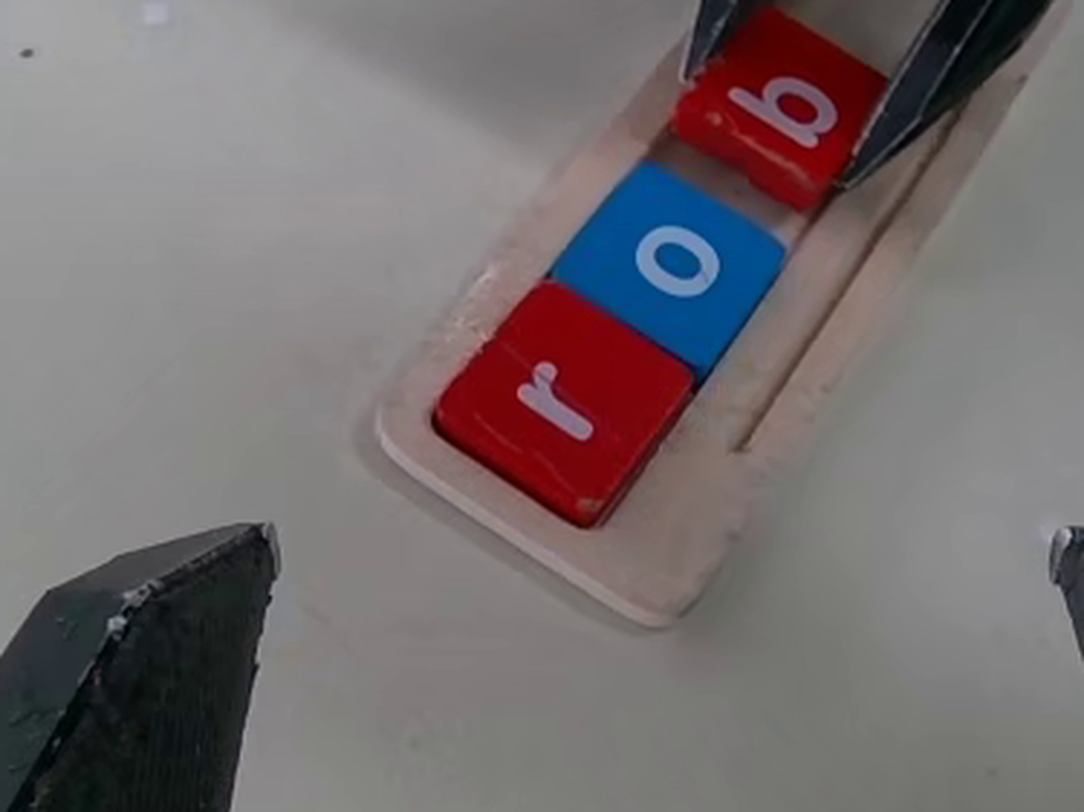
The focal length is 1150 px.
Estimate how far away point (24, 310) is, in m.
0.186
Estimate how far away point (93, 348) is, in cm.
18.5
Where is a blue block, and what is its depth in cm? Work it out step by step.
Location: (669, 261)
Opposite edges: (595, 211), (749, 314)
Apparent size = √((749 - 595)² + (314 - 211)²) = 185 px
Physical size ≈ 3.2 cm
Depth = focal length × physical size / apparent size = 1150 × 3.2 / 185 = 19.9 cm
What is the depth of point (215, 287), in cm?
19.2
